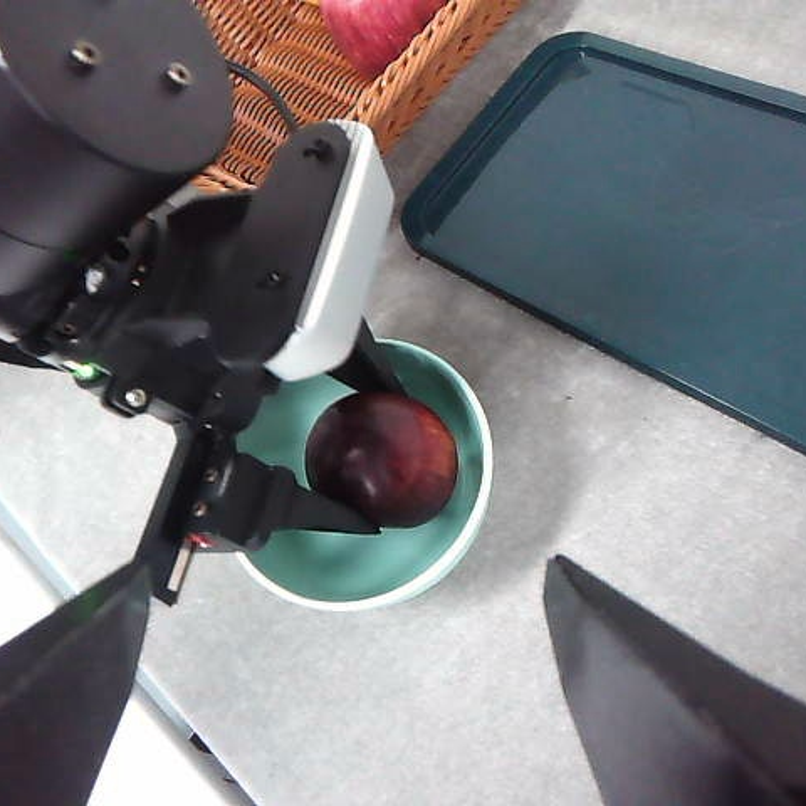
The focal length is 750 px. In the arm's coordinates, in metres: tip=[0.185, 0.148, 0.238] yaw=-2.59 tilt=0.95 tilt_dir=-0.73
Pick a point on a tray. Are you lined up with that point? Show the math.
Tray: pixel (670, 217)
Going straight down, the gripper lands at: (545, 738)
Error right in the image ≈ 0.090 m
Error up in the image ≈ 0.231 m
Image right, in the arm's axes = (cos(yaw), sin(yaw)) = (cos(-2.59), sin(-2.59)) = (-0.852, -0.524)
Image up, in the arm's axes = (-sin(yaw), cos(yaw)) = (0.524, -0.852)
Move = error right × image right + error up × image up = 0.090 × (-0.852, -0.524) + 0.231 × (0.524, -0.852) = (0.044, -0.244) m
Target = tip + move = (0.185, 0.148) + (0.044, -0.244) = (0.229, -0.096) m
Distance to move = √(0.044² + (-0.244)²) = 0.248 m
Lined up (within 0.02 m)? 0.248 ≥ 0.02, so no
